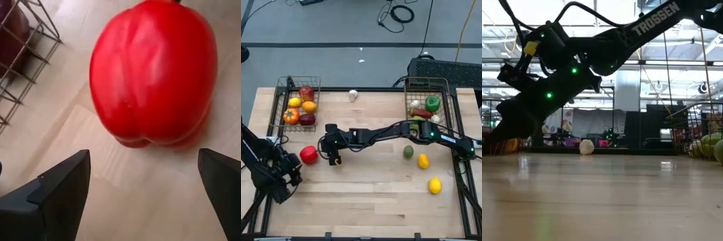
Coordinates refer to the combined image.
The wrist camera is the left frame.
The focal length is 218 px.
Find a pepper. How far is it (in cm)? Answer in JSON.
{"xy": [155, 70], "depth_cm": 10.3}
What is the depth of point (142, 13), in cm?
11.4
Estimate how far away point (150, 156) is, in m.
0.166
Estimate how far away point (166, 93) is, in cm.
10.2
